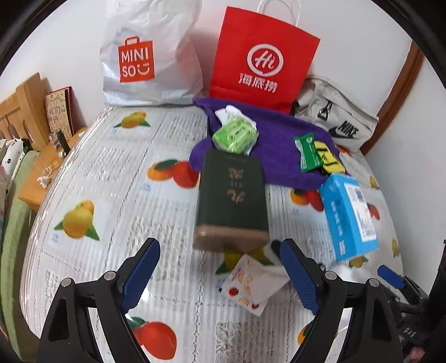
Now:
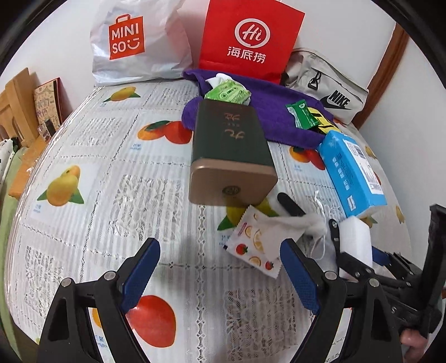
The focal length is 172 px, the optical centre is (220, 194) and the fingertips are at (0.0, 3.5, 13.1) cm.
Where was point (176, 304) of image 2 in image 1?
[177, 329]
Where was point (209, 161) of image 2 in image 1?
[210, 228]
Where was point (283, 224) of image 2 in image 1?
[270, 272]
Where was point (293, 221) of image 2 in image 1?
[279, 270]
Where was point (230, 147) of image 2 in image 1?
[230, 212]
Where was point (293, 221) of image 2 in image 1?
[280, 271]
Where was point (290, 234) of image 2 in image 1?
[275, 281]
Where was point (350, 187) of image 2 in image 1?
[343, 233]
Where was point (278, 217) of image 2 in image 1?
[267, 267]
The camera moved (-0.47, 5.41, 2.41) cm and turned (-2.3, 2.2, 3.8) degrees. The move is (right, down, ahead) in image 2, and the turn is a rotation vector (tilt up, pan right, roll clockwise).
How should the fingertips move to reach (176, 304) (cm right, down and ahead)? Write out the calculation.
In image 1: (177, 329)
Lens distortion: too large to triangulate
Depth by eye ~ 12.7 cm
Right of the camera ~ -3.9 cm
Down from the camera ~ 9.8 cm
From the fingertips = (right, down, depth) - fingertips = (-3.9, 9.8, 12.7) - (0.0, 3.5, 13.1) = (-3.9, 6.3, -0.4) cm
Between the fingers? no
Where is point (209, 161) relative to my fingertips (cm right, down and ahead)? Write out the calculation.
In image 1: (210, 228)
Lens distortion: small
With the camera's turn undone = (210, 228) rotated by (2.3, -2.2, -3.8) degrees = (205, 222)
Parallax in y = 222 - 161 = 61 px
Pixels from centre = 222 - 194 = 28 px
Depth = (focal length * move down - pixels from centre * move ahead) / parallax = (172 * 5.41 - 28 * 2.41) / 61 = (930.52 - 67.48) / 61 = 863.04 / 61 = 14.1 cm
Right of the camera = (x - centre x) * depth / focal length = (209 - 220) * 14.1 / 172 = -0.9 cm
Down from the camera = (y - centre y) * depth / focal length = (161 - 194) * 14.1 / 172 = -2.7 cm
From the fingertips = (right, down, depth) - fingertips = (-0.9, -2.7, 14.1) - (0.0, 3.5, 13.1) = (-0.9, -6.2, 1.0) cm
Between the fingers? no
